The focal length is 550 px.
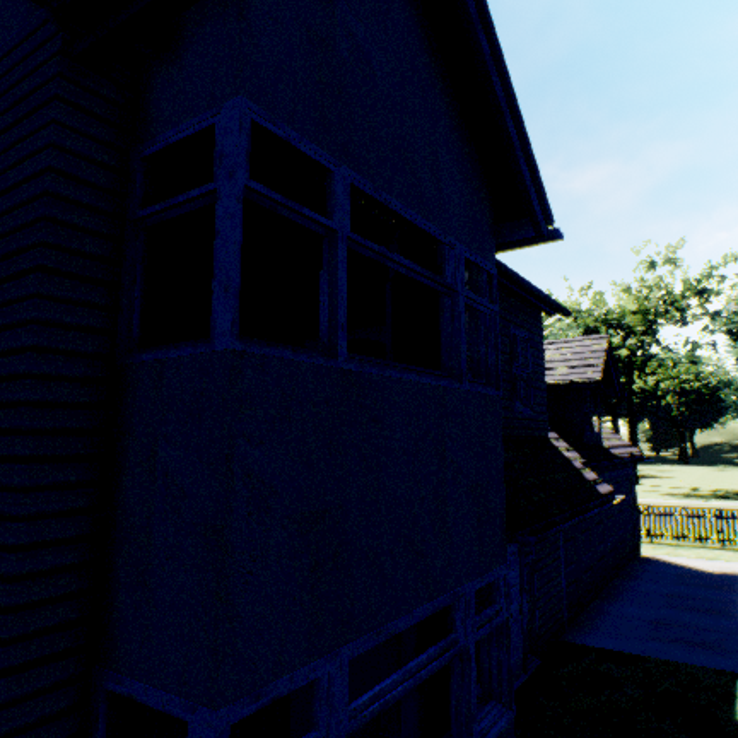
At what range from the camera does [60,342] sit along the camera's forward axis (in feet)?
11.6

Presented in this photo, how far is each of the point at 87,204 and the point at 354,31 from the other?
8.46ft

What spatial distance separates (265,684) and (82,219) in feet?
10.3

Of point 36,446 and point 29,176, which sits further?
point 29,176

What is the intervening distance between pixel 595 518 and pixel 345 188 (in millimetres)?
13116

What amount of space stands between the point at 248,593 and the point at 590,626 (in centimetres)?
1102

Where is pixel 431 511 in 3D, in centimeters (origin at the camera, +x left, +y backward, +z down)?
(-57, -492, 128)

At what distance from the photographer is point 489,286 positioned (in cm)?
672

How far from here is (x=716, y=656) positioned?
991 cm

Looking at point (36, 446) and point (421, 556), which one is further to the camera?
point (421, 556)

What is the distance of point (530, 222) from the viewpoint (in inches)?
270

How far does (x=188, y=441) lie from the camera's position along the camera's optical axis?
3.30 m

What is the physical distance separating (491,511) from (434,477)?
1.35 metres

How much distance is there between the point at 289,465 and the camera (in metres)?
3.50

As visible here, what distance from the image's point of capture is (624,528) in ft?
57.0

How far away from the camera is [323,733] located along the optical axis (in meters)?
3.63

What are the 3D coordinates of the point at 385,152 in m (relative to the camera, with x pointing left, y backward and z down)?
(-0.15, -4.76, -1.91)

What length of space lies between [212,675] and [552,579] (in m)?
9.59

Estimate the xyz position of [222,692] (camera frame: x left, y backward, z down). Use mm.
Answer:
(762, -2969, 1703)

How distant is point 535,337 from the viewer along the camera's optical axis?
1141 centimetres

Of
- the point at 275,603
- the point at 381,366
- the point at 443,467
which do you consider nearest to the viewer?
the point at 275,603

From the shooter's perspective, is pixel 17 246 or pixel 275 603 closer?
pixel 275 603

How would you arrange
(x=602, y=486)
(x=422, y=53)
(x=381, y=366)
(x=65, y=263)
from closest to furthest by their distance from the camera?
1. (x=65, y=263)
2. (x=381, y=366)
3. (x=422, y=53)
4. (x=602, y=486)
